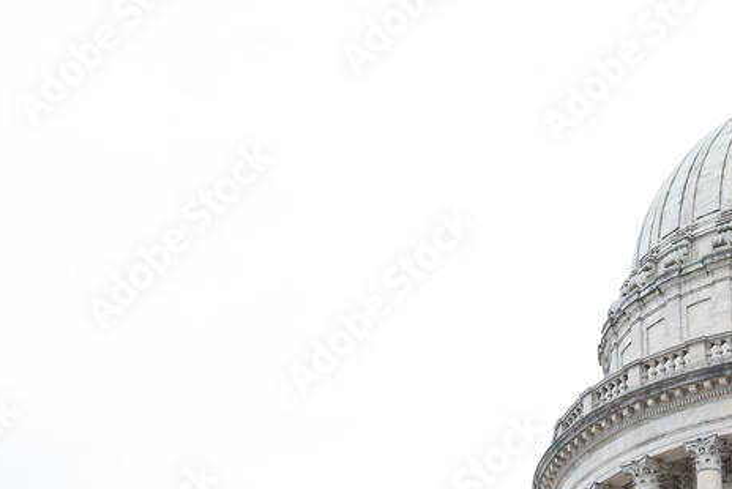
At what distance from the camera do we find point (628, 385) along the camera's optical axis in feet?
189

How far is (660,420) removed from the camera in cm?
5654

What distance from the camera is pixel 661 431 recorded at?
5641 cm

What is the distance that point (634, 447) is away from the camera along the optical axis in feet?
187

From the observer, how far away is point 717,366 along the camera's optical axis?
55.2 metres

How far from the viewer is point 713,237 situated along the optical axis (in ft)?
199

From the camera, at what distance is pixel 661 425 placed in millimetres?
56473

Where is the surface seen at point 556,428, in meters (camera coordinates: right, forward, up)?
(5.49, 60.33, -5.32)

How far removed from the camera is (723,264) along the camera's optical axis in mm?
59830

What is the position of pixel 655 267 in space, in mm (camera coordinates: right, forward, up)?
(8618, 61994, -675)

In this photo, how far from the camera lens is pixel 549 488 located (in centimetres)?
6110

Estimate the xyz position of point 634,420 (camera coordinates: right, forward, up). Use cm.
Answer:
(737, 5703, -483)
